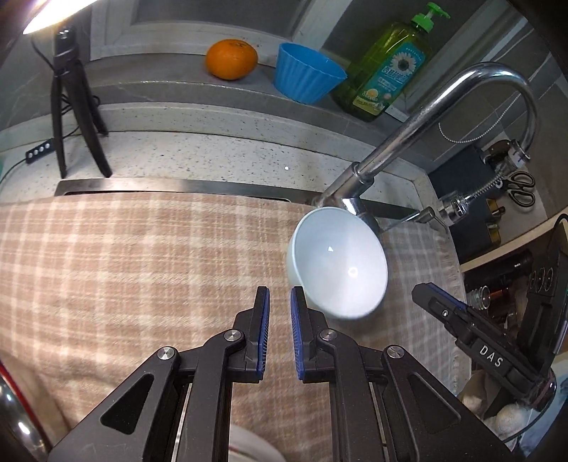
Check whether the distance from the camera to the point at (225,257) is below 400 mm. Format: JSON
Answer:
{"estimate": true}
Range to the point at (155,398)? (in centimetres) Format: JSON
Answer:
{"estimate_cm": 4.4}
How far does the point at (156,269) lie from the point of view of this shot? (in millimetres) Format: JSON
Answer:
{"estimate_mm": 180}
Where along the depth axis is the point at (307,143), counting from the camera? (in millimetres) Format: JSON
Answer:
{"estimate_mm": 357}
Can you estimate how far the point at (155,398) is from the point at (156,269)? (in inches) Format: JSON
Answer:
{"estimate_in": 6.3}
